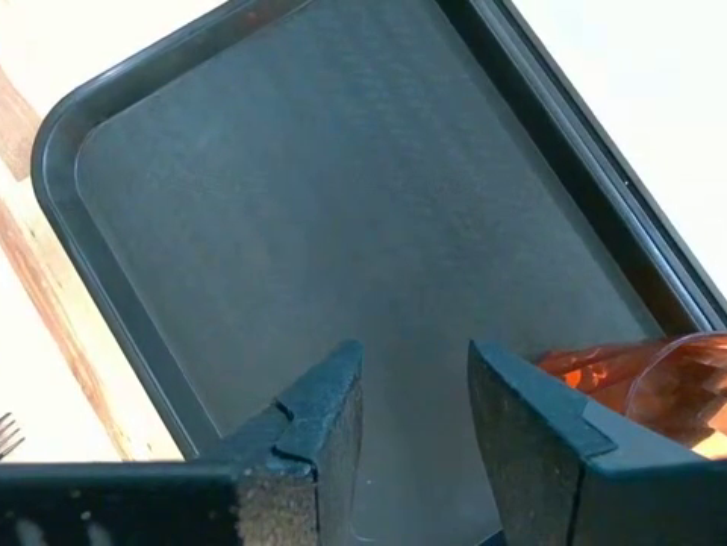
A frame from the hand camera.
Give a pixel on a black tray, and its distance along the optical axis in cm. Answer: x=333, y=197, 37.8 cm
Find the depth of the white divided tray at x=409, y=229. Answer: This image doesn't seem to have a white divided tray in it.
